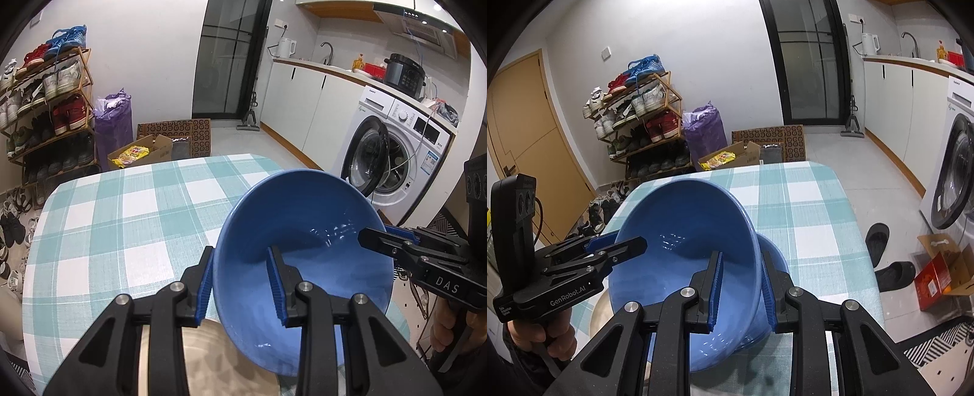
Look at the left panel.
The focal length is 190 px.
**Range to the washing machine at (396, 158)? Reply in plain English.**
Estimated at 872mm.

**What depth would a depth sensor at the camera report for the cardboard box at (137, 152)? Reply in plain English.**
I'd say 742mm.

**distance camera the checked tablecloth at (122, 231)
Reply in plain English.**
279mm.

**At what distance from the camera does point (225, 69) appear? Reply in plain English.**
I'd estimate 1449mm.

**How far is the washing machine at (396, 158) from the checked tablecloth at (122, 231)? Reply in plain English.**
1376mm

**depth from camera for point (187, 345)
Reply in plain English.**
I'd estimate 167mm.

**How far is point (146, 303) from me, looking through this camera? Reply in plain English.**
About 64mm.

